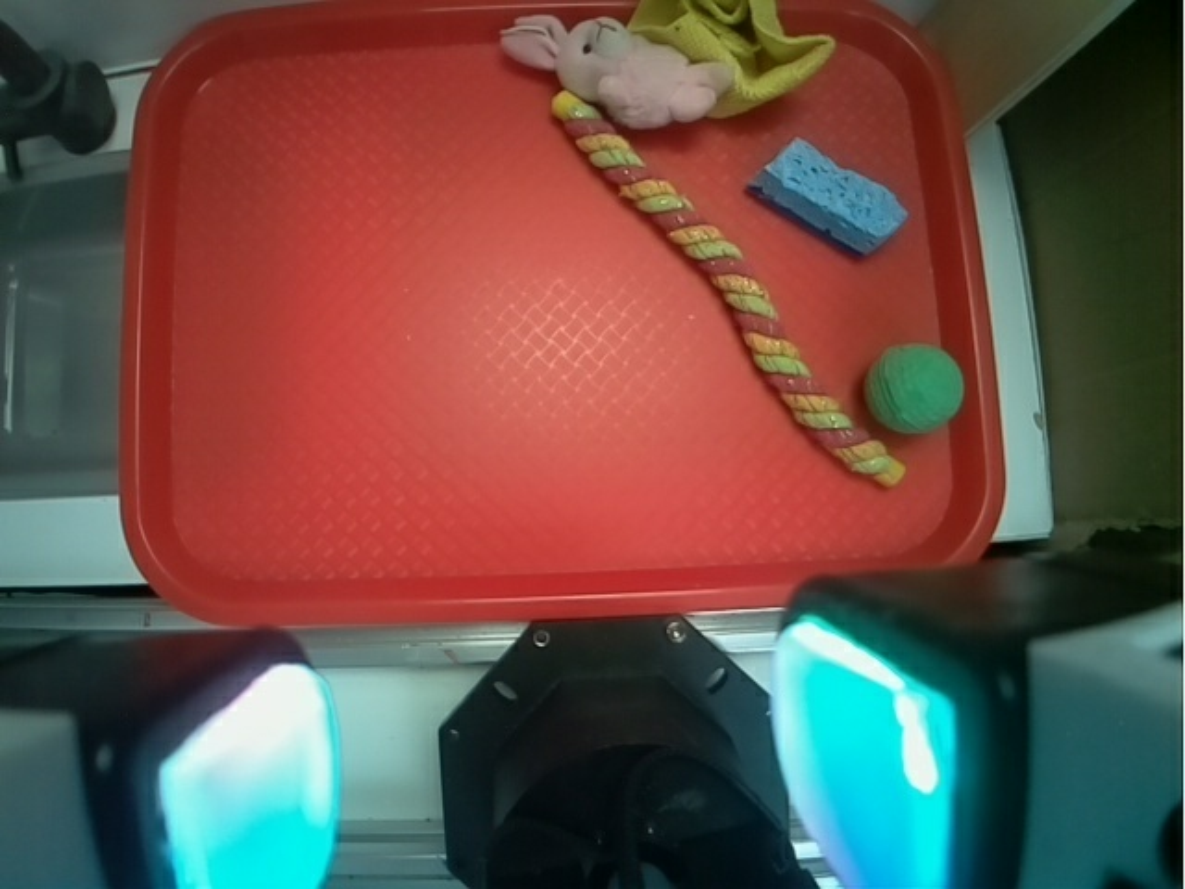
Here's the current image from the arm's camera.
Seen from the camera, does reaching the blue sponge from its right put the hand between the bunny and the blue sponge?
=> no
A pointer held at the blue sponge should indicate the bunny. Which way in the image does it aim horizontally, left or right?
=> left
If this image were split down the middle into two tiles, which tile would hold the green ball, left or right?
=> right
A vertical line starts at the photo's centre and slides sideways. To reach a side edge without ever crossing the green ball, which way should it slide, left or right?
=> left
